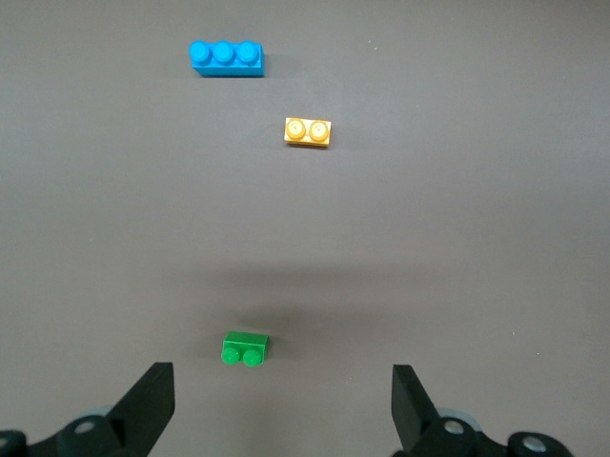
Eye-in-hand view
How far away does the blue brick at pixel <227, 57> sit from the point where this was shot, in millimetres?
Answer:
around 478 millimetres
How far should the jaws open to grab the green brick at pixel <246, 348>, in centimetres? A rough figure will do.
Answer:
around 6 centimetres
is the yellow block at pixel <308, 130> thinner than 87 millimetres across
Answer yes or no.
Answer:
yes
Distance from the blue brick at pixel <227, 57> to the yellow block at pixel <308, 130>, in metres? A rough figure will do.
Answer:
around 0.14 metres
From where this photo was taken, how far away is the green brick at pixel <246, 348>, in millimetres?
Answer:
around 545 millimetres
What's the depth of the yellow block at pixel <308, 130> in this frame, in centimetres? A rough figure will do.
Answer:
around 50 centimetres
